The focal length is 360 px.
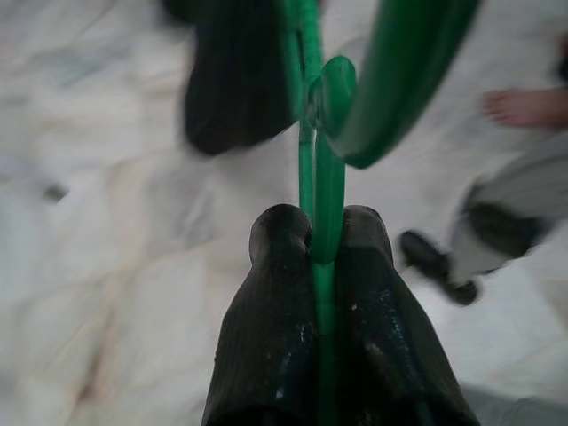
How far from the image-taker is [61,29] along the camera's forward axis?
0.88m

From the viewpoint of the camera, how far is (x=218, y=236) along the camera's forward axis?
77.1 cm

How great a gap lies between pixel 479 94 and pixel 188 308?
83.1cm

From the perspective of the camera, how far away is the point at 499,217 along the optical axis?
0.39 m

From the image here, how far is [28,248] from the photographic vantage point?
30.27 inches

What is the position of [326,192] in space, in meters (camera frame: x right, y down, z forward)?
(0.009, -0.005, 0.074)

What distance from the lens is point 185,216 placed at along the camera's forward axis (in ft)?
2.56

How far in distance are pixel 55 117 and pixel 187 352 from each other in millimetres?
617

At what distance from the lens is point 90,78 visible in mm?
844

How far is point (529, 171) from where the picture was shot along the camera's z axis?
328 mm

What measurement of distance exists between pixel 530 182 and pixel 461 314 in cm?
47.5

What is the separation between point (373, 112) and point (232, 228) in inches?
28.07

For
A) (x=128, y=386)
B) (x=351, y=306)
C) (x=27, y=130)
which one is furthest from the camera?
(x=27, y=130)

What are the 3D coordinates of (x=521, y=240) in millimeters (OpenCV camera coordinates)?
(256, 28, 380)

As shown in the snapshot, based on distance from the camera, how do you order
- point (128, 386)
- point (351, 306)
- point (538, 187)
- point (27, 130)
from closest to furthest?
point (351, 306), point (538, 187), point (128, 386), point (27, 130)

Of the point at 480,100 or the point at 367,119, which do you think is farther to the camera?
the point at 480,100

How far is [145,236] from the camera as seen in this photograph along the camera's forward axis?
771mm

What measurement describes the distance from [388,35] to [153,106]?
0.86 meters

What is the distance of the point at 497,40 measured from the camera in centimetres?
87.7

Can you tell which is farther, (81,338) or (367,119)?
(81,338)

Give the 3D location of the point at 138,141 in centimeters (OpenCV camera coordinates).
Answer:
(-33.0, -16.6, 81.2)

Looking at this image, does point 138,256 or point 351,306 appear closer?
point 351,306
